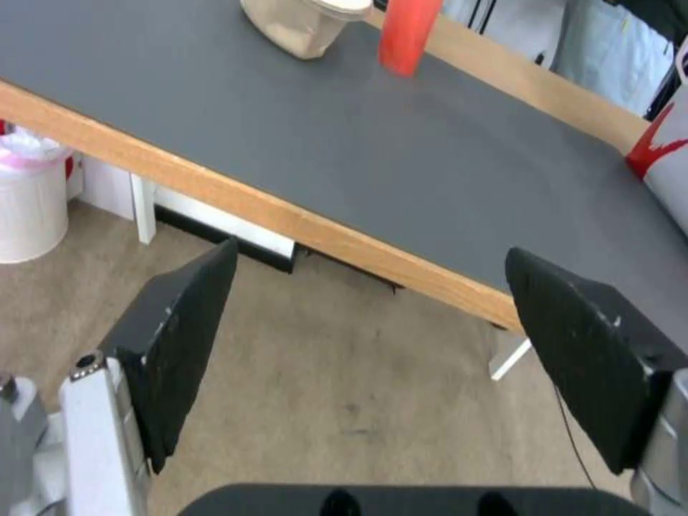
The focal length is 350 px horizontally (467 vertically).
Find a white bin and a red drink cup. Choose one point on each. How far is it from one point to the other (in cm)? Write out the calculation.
White bin: pixel (32, 181), depth ≈ 83.4 cm
Red drink cup: pixel (405, 38), depth ≈ 42.9 cm
Difference in the image plane ≈ 82.6 cm
Depth difference = 83.4 - 42.9 = 40.5 cm
Straight-line distance = √(difference in the image plane² + depth difference²) = √(82.6² + 40.5²) = 92.0 cm
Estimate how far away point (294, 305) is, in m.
1.163
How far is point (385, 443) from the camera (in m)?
1.011
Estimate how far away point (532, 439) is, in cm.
118.6
